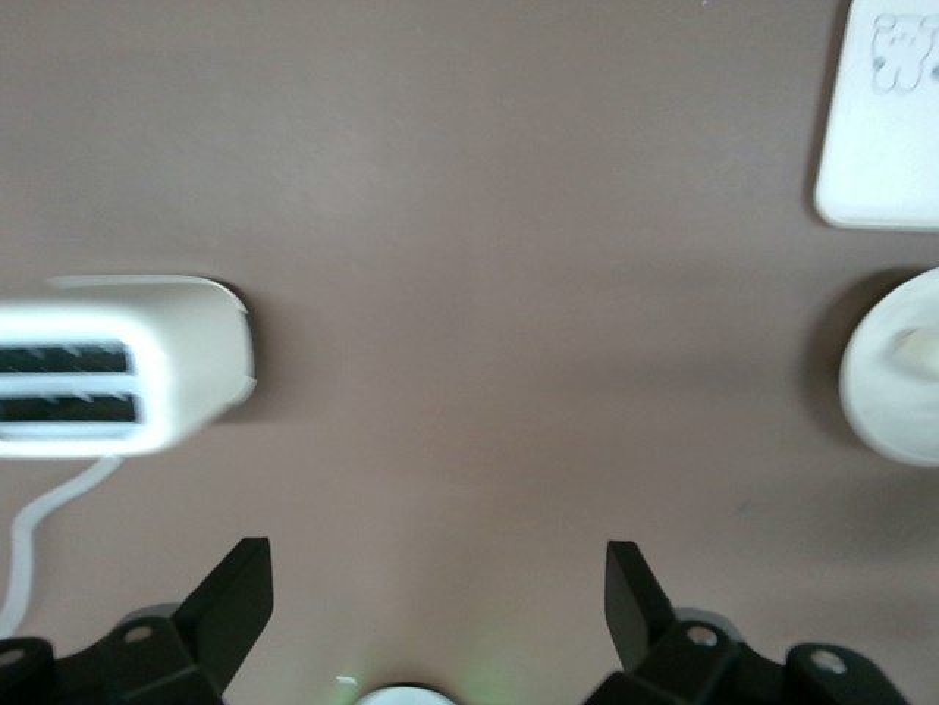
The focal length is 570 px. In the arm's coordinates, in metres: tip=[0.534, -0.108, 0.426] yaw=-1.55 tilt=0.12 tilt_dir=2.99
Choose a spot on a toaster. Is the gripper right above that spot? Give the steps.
Toaster: at (110, 381)
Where the gripper would land: (473, 330)
Gap right in the picture: about -0.289 m
Gap up in the picture: about -0.012 m
Picture right, in the arm's axes = (cos(yaw), sin(yaw)) = (cos(-1.55), sin(-1.55)) = (0.021, -1.000)
Picture up, in the arm's axes = (-sin(yaw), cos(yaw)) = (1.000, 0.021)
Move = gap right * picture right + gap up * picture up = -0.289 * (0.021, -1.000) + (-0.012) * (1.000, 0.021) = (-0.018, 0.289) m
Target = tip + move = (0.534, -0.108) + (-0.018, 0.289) = (0.516, 0.181) m
Length of the move = sqrt((-0.018)^2 + 0.289^2) = 0.290 m
Lined up (within 0.02 m)? 0.290 >= 0.02, so no
